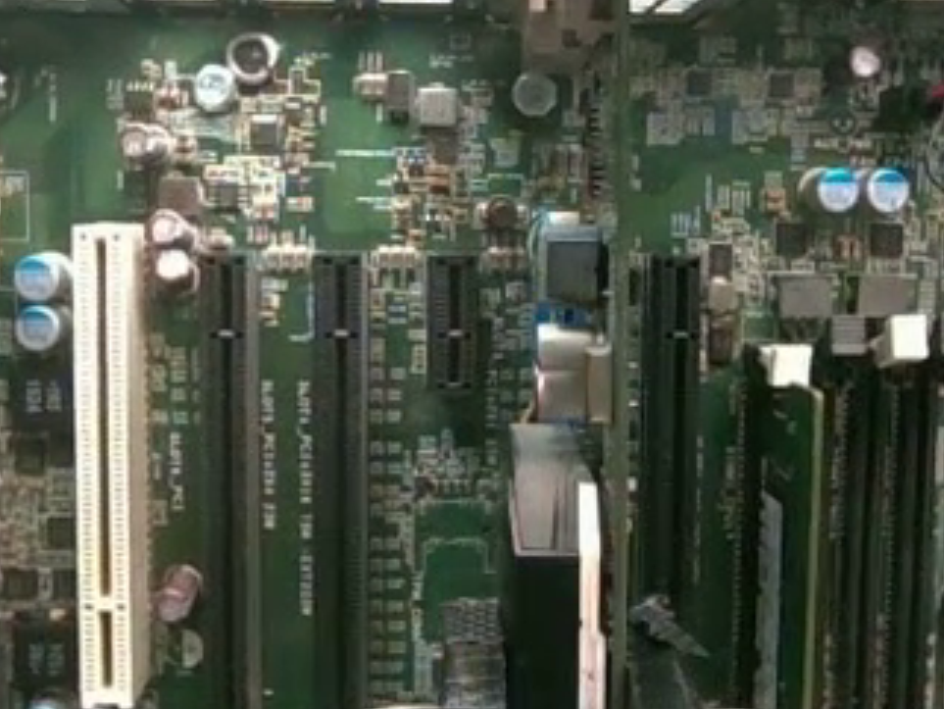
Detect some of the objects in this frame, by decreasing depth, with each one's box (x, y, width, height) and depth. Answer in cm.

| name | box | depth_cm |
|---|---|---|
| black PCIe slot | [635, 256, 68, 353] | 21.6 |
| blue silver capacitor | [862, 168, 50, 47] | 21.4 |
| black PCIe slot | [426, 253, 62, 141] | 21.3 |
| blue silver capacitor | [12, 303, 59, 50] | 20.6 |
| blue silver capacitor | [12, 250, 59, 53] | 20.5 |
| white PCI slot | [71, 224, 79, 485] | 20.2 |

